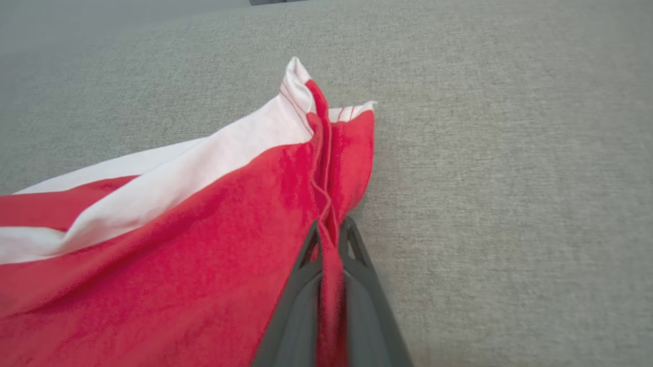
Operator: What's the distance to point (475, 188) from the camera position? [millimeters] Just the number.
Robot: 127
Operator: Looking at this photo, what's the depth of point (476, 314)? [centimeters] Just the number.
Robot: 10.6
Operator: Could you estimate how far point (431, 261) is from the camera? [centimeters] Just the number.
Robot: 11.5
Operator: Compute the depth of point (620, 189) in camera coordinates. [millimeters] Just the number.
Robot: 120
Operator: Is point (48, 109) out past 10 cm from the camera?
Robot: yes
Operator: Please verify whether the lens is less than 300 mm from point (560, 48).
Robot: yes
